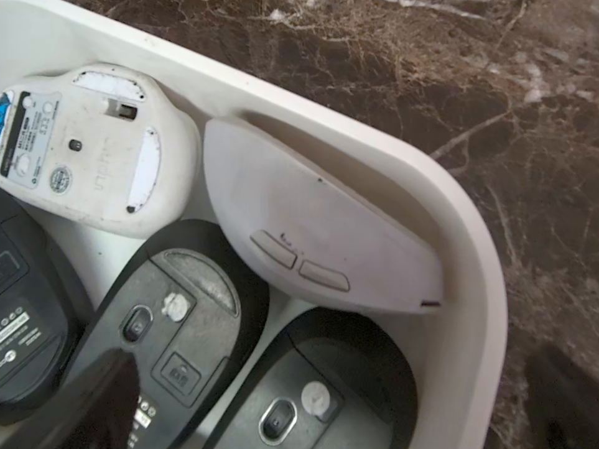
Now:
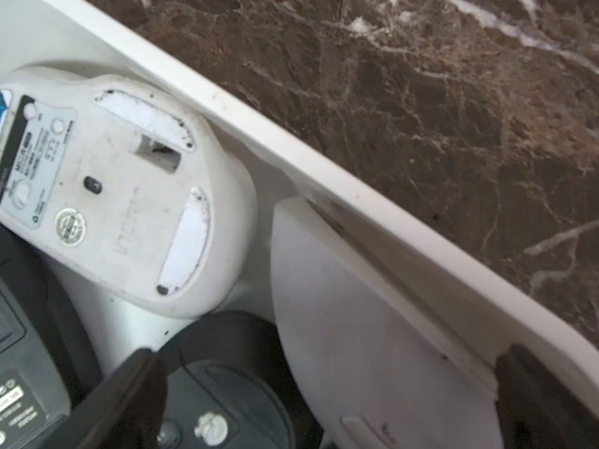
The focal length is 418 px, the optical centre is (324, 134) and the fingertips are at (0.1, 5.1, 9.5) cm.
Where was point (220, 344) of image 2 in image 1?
[176, 239]
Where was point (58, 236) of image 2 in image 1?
[51, 189]
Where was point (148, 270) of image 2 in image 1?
[119, 197]
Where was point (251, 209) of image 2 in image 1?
[194, 141]
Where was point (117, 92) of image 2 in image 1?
[88, 73]
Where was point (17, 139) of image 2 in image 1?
[18, 125]
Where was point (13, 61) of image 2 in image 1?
[14, 74]
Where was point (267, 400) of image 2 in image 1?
[214, 270]
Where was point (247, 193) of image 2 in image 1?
[190, 129]
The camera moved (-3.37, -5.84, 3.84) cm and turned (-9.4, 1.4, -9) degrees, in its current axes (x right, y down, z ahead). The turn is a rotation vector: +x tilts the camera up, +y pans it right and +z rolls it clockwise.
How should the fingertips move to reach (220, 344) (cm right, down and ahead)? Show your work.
Match in image 1: (176, 239)
Lens distortion: small
Without the rotation = (176, 239) rotated by (9.4, -1.4, 9) degrees = (159, 145)
Parallax in y = 145 - 344 = -199 px
Pixels from centre = 145 - 134 = 11 px
Depth = (focal length × move down - pixels from centre × move ahead) / parallax = (418 × (-5.84) - 11 × 3.84) / (-199) = (-2441.12 - 42.24) / (-199) = -2483.36 / (-199) = 12.5 cm
Right of the camera ≈ -3.1 cm
Down from the camera ≈ 5.9 cm
From the fingertips = (right, down, depth) - fingertips = (-3.1, 5.9, 12.5) - (0.1, 5.1, 9.5) = (-3.2, 0.8, 3.0) cm
Is that point where the fingertips would close? no
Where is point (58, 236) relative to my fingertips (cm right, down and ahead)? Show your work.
Match in image 1: (51, 189)
Lens distortion: small
Without the rotation = (51, 189) rotated by (9.4, -1.4, 9) degrees = (36, 76)
Parallax in y = 76 - 236 = -160 px
Pixels from centre = 76 - 134 = -58 px
Depth = (focal length × move down - pixels from centre × move ahead) / parallax = (418 × (-5.84) - (-58) × 3.84) / (-160) = (-2441.12 - (-222.72)) / (-160) = -2218.4 / (-160) = 13.9 cm
Right of the camera ≈ -8.9 cm
Down from the camera ≈ 3.2 cm
From the fingertips = (right, down, depth) - fingertips = (-8.9, 3.2, 13.9) - (0.1, 5.1, 9.5) = (-9.0, -1.9, 4.4) cm
Is that point where the fingertips would close? no
